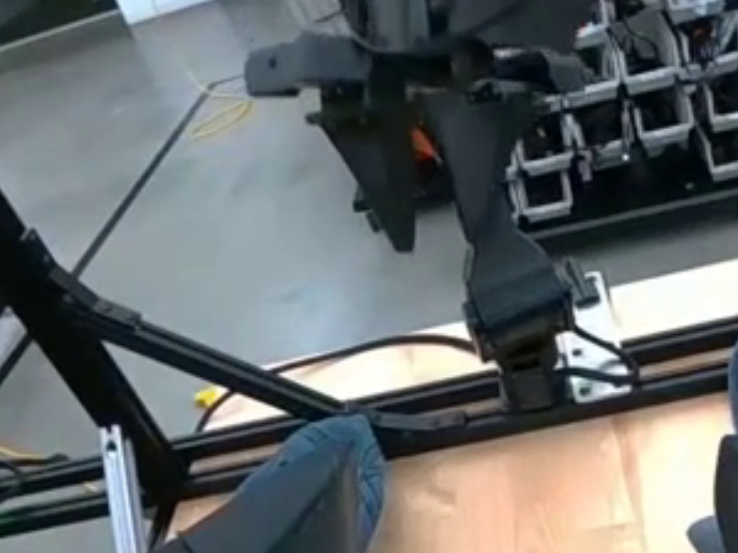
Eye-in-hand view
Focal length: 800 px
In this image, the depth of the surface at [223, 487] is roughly 0.76m.
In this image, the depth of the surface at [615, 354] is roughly 0.70m.
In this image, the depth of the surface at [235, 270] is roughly 2.94m.
